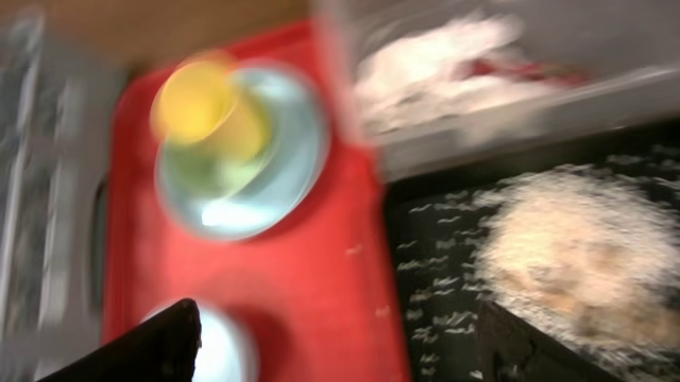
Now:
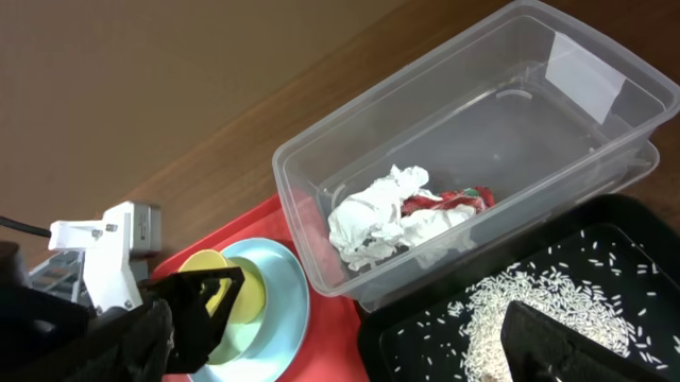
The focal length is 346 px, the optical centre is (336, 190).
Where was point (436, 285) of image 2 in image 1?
[470, 169]
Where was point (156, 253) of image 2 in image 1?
[139, 65]
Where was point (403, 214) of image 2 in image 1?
[460, 77]
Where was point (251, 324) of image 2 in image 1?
[248, 165]
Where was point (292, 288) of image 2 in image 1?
[300, 136]
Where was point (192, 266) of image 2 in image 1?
[187, 79]
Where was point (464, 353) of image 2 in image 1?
[479, 244]
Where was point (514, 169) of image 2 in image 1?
[607, 57]
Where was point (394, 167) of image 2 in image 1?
[460, 18]
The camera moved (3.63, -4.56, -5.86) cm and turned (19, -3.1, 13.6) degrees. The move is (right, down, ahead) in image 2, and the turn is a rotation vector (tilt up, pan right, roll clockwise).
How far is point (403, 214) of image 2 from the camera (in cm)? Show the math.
Same point in image 1: (460, 77)
Lens distortion: small
With the camera's turn undone = (460, 77) rotated by (-19, 3.1, -13.6) degrees = (457, 167)
Shift in x = 457 - 403 = 54 px
Pixels from centre = 457 - 336 = 121 px
Depth = (focal length · move right - pixels from centre · move ahead) / shift = (346 · 3.63 - 121 · (-5.86)) / 54 = (1255.98 - (-709.06)) / 54 = 1965.04 / 54 = 36.4 cm
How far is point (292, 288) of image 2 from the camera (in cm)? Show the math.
Same point in image 1: (300, 136)
Lens distortion: small
With the camera's turn undone = (300, 136) rotated by (-19, 3.1, -13.6) degrees = (321, 259)
Shift in x = 321 - 292 = 29 px
Pixels from centre = 321 - 336 = -15 px
Depth = (focal length · move right - pixels from centre · move ahead) / shift = (346 · 3.63 - (-15) · (-5.86)) / 29 = (1255.98 - 87.9) / 29 = 1168.08 / 29 = 40.3 cm
